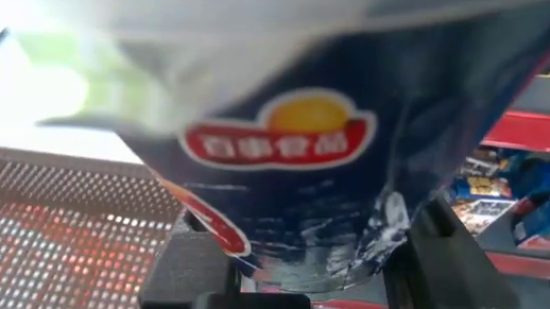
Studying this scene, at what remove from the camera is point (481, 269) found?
6.7 centimetres

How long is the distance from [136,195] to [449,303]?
38.7 cm

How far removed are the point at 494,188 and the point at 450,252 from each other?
60.3cm

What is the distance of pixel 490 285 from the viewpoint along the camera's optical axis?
0.210ft

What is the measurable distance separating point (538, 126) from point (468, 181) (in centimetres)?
21.3

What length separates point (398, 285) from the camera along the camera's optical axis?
0.077 meters

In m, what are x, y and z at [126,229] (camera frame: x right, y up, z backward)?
(-0.178, -0.091, -0.419)

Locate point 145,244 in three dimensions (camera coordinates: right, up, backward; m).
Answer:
(-0.153, -0.107, -0.415)

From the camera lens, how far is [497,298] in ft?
0.203

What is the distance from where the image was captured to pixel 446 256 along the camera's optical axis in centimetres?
7.0

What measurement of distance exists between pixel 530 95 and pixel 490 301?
0.448 metres

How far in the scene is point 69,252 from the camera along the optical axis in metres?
0.411

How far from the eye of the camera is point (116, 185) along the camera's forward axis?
39.2 centimetres

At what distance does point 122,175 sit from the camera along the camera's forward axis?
385mm

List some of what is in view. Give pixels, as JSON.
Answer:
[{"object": "can", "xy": [290, 165]}]
